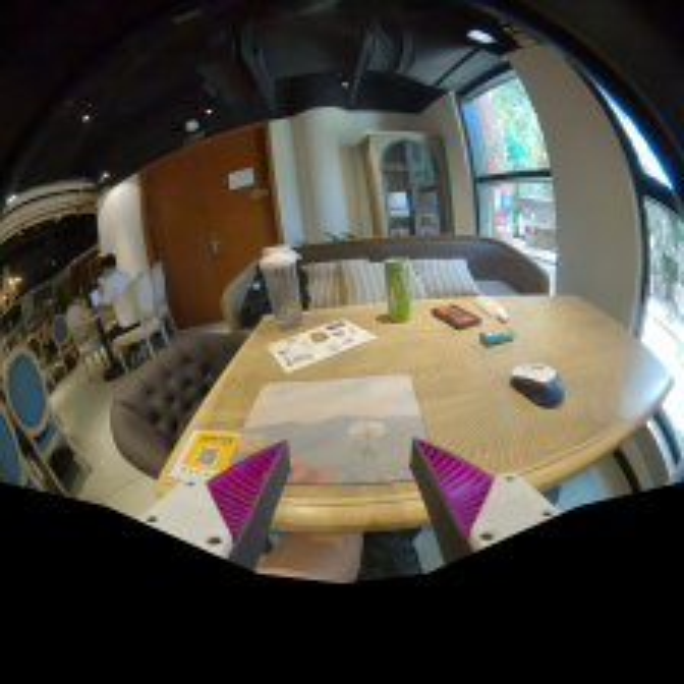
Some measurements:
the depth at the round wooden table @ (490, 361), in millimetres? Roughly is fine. About 446 millimetres from the camera.
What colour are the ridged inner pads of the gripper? The ridged pads are purple.
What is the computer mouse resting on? The wooden table.
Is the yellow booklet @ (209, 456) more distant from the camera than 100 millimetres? Yes.
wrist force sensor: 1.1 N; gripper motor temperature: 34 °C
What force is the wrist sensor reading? The wrist force sensor reads 1.1 N.
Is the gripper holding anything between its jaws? No, nothing is held.
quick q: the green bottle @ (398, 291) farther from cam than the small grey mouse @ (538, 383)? Yes.
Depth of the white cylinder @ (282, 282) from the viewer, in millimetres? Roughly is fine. The depth is 632 millimetres.
